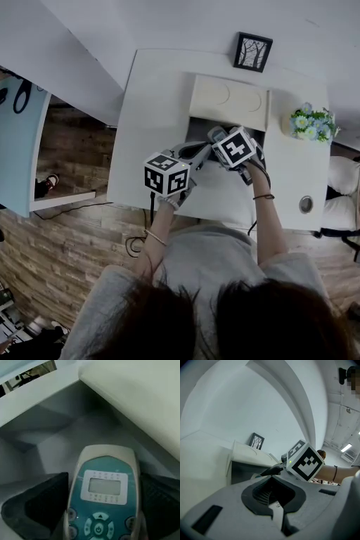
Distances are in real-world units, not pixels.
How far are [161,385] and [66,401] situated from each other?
0.108 m

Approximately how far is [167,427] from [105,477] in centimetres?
5.6

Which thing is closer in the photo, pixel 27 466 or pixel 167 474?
pixel 167 474

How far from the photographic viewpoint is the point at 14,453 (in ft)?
0.471

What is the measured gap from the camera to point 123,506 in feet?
0.274

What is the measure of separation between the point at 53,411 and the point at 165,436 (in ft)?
0.409

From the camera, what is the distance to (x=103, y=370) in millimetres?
106

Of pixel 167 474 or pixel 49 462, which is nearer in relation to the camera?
pixel 167 474

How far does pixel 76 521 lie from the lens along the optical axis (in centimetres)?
8.5

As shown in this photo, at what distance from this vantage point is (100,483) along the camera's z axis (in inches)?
3.56

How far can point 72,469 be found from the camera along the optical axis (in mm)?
135

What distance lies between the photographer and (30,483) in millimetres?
76

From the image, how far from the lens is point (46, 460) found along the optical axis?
0.485 feet

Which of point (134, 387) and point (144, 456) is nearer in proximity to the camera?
point (134, 387)

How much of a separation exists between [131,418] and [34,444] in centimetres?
13.6

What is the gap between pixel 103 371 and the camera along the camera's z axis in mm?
105

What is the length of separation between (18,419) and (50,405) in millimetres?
40

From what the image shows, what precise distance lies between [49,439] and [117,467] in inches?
4.24

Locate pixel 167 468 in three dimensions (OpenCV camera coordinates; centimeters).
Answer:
(7.6, 2.2, 10.8)

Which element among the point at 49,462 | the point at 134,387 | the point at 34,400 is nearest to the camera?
the point at 134,387

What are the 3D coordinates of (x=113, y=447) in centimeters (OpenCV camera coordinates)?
(2.0, -0.2, 9.9)

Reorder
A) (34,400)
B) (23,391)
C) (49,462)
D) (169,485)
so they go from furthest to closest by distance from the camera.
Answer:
(23,391) → (34,400) → (49,462) → (169,485)

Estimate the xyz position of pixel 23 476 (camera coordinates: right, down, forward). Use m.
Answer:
(-0.081, 0.035, 0.141)
